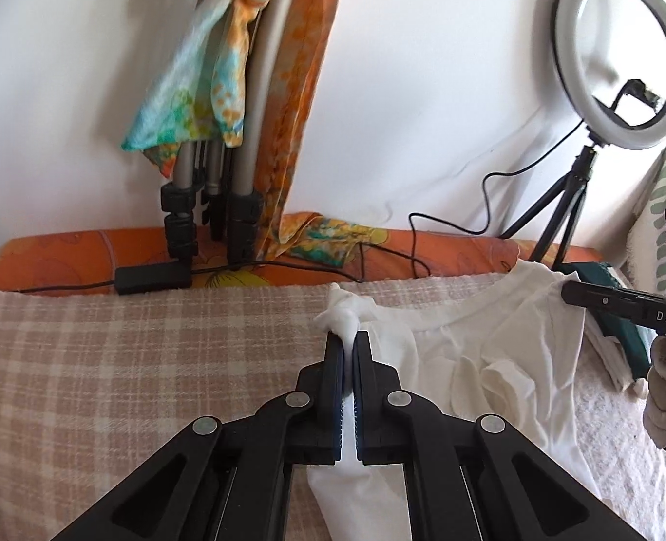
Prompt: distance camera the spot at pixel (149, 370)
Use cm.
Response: 16.4 centimetres.

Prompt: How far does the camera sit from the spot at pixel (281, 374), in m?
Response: 0.189 metres.

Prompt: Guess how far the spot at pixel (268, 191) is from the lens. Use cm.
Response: 21.7 centimetres.

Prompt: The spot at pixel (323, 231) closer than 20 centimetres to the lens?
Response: No.

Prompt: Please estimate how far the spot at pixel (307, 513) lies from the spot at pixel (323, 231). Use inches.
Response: 9.3 inches.

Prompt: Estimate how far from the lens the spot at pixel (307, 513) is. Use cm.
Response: 12.7 centimetres.

